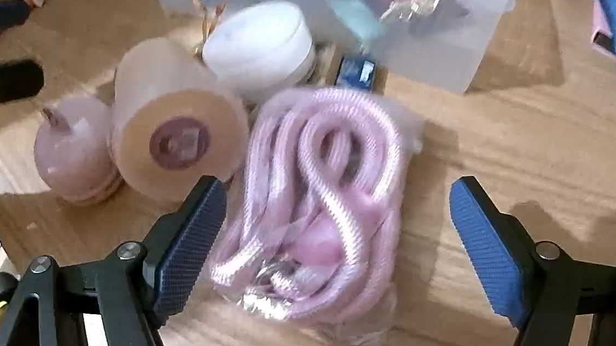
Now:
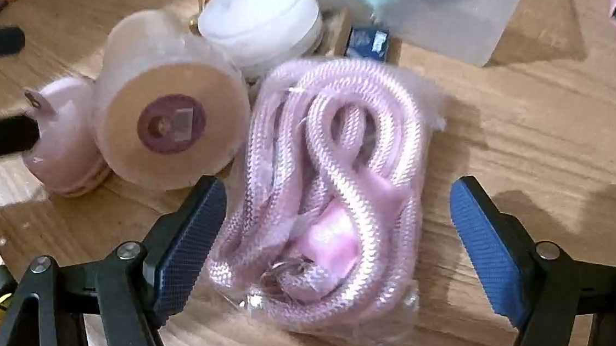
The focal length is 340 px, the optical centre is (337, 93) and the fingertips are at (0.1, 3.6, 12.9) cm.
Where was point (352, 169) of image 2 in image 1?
[338, 185]
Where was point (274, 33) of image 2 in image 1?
[271, 63]
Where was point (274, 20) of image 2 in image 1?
[272, 51]
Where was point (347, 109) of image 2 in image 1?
[334, 133]
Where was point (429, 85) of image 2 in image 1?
[409, 112]
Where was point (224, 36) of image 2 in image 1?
[226, 65]
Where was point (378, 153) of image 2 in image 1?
[361, 172]
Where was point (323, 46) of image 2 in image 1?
[315, 76]
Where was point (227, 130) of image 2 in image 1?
[228, 150]
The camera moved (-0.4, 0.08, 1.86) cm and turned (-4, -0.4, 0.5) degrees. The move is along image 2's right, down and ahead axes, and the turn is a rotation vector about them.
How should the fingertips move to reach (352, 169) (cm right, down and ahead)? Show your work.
Same point in image 1: (338, 185)
Lens distortion: small
Corrected for the turn = (338, 185) rotated by (4, 0.4, -0.5) degrees = (341, 160)
Disparity in x = 341 - 352 = -11 px
Pixels from centre = 341 - 337 = 4 px
Depth = (focal length * move right - pixels from centre * move ahead) / disparity = (340 * (-0.4) - 4 * 1.86) / (-11) = (-136 - 7.44) / (-11) = -143.44 / (-11) = 13.0 cm
Right of the camera = (x - centre x) * depth / focal length = (352 - 337) * 13.0 / 340 = 0.6 cm
Down from the camera = (y - centre y) * depth / focal length = (169 - 93) * 13.0 / 340 = 2.9 cm
Offset = (right, down, depth) - fingertips = (0.6, 2.9, 13.0) - (0.1, 3.6, 12.9) = (0.5, -0.7, 0.1) cm
If I closed now, would that point be between the fingertips? yes
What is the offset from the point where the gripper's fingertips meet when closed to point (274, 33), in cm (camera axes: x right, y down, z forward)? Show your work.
Same point in image 1: (271, 63)
Lens distortion: small
Corrected for the turn = (271, 63) rotated by (4, 0.4, -0.5) degrees = (273, 40)
Disparity in y = 40 - 33 = 7 px, too small to triangulate
Estimated depth: about 15.6 cm
Right of the camera: about -3.0 cm
Down from the camera: about -2.9 cm
Offset = (right, down, depth) - fingertips = (-3.0, -2.9, 15.6) - (0.1, 3.6, 12.9) = (-3.1, -6.5, 2.7) cm
If I closed now, would that point be between the fingertips? no
